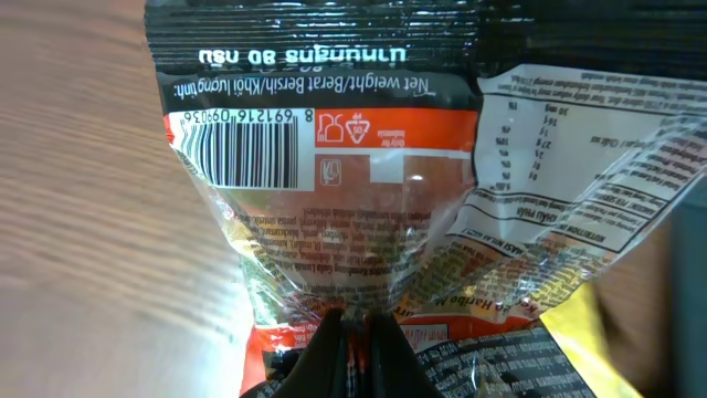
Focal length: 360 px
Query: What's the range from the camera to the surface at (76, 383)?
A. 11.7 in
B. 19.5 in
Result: A
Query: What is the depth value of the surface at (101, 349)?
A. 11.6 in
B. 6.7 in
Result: A
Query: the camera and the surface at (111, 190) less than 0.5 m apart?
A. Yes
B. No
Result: A
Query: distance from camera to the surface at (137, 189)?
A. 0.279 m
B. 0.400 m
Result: A
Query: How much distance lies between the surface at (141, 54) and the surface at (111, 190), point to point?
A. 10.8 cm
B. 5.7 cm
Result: A
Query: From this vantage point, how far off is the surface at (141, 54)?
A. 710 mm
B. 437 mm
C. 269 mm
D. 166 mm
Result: C
